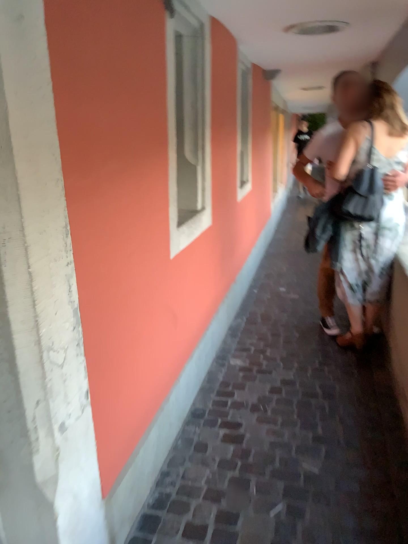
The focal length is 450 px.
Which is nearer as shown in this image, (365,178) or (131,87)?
(131,87)

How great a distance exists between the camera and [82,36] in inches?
49.0

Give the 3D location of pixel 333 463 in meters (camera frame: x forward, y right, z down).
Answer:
(1.96, 0.56, 0.85)

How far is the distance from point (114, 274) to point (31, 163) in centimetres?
53

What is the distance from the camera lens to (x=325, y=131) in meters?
2.94

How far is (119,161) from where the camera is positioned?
4.90 ft

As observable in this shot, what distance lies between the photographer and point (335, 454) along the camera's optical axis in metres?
2.01

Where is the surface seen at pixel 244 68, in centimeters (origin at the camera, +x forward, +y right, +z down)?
(402, 36, -175)

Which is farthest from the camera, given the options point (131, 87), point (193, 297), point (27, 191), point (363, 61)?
point (363, 61)

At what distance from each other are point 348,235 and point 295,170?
0.60 m

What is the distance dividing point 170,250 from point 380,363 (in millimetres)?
1579

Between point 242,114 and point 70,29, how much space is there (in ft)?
9.85

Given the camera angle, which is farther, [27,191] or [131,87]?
[131,87]

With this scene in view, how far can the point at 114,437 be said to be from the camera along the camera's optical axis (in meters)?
1.53

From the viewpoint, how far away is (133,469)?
1.73m

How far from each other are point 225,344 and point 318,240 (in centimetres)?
96

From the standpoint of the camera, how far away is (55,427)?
1200 millimetres

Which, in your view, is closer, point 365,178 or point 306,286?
point 365,178

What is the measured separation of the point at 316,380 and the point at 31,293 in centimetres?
200

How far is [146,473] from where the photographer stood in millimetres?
1836

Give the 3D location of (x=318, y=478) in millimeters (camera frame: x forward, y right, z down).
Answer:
(1875, 477, 874)

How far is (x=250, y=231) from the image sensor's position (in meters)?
4.60

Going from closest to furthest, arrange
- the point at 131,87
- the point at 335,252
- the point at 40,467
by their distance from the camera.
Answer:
the point at 40,467 → the point at 131,87 → the point at 335,252
